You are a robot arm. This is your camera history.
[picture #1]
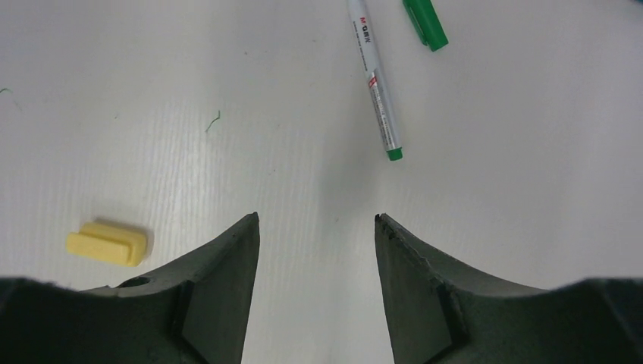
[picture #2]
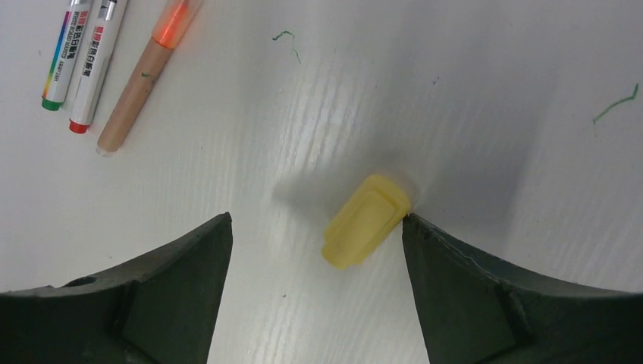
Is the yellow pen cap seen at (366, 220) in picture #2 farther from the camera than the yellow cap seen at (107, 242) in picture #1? No.
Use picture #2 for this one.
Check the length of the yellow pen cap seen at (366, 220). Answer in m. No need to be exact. 0.05 m.
